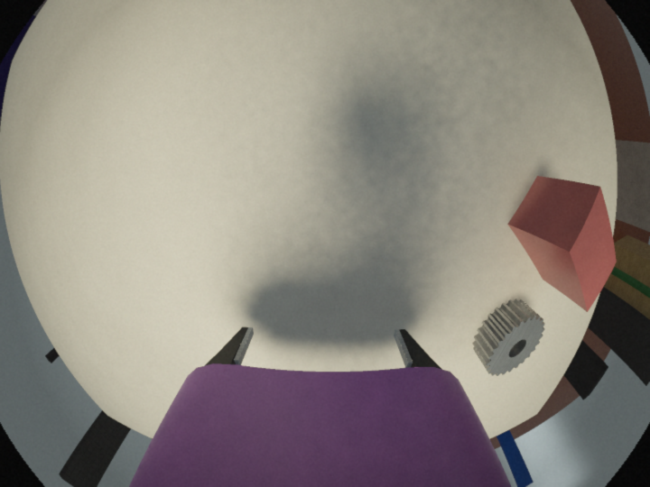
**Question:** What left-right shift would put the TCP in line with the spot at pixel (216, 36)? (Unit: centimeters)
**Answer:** Something like 5.4 centimeters to the left.

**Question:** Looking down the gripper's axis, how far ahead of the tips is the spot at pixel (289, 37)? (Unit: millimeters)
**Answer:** 7 millimeters or so.

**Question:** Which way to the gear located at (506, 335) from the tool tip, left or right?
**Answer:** Confirmed: right.

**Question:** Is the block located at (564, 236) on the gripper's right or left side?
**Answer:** I'd say right.

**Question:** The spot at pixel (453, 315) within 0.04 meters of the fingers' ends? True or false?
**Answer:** False

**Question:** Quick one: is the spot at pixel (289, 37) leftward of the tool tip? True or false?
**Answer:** True

